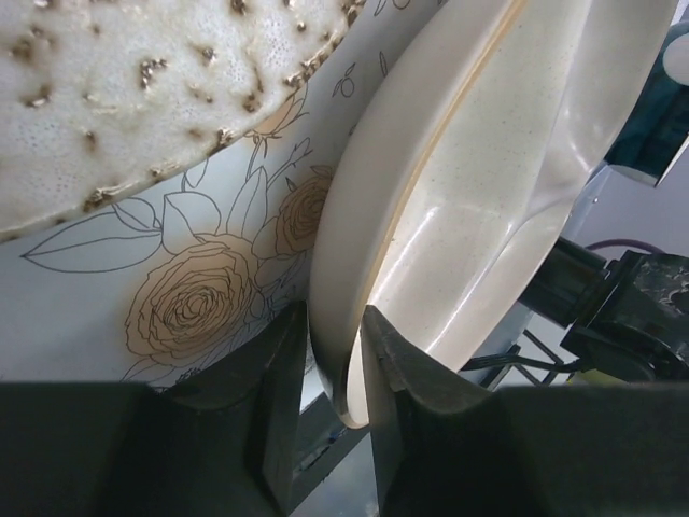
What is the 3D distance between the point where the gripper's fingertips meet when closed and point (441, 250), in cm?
5.2

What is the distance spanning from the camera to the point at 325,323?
0.365 feet

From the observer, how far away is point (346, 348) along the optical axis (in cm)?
10.5

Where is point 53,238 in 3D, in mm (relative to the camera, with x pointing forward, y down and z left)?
(77, -4, 52)

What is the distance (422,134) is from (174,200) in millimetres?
54

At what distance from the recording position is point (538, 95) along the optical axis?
4.98 inches

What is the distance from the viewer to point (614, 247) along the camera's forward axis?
57.2 cm

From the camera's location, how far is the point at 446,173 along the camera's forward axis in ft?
0.496

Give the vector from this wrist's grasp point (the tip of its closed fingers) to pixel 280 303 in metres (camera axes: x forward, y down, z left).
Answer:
(-0.007, -0.004, 0.017)

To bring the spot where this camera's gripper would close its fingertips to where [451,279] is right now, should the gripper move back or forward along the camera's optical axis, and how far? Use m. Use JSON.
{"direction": "forward", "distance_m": 0.020}

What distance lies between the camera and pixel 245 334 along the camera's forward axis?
0.137 m

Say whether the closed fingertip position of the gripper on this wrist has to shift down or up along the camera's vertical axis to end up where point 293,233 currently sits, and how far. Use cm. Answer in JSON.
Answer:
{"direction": "up", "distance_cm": 2.7}

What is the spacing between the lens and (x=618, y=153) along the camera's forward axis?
1.000 ft

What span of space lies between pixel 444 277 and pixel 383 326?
0.061m

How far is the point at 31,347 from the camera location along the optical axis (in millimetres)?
84

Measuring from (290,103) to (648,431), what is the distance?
0.093 metres

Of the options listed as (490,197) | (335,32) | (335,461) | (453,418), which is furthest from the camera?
(335,461)

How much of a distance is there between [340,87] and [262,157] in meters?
0.029

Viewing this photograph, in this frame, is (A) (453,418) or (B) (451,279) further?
(B) (451,279)

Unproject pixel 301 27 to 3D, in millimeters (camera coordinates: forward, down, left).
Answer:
(82, -46, 7)

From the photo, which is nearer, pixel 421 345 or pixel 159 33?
pixel 159 33

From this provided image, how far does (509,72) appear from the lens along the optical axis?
0.396ft

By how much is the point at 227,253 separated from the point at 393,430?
6.5 centimetres

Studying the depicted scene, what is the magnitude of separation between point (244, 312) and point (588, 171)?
205 mm

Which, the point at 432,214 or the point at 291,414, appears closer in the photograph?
the point at 291,414

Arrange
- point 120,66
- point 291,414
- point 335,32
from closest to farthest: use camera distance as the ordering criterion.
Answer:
1. point 120,66
2. point 335,32
3. point 291,414

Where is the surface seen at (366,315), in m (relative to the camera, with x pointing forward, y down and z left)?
(0.130, 0.016, -0.009)
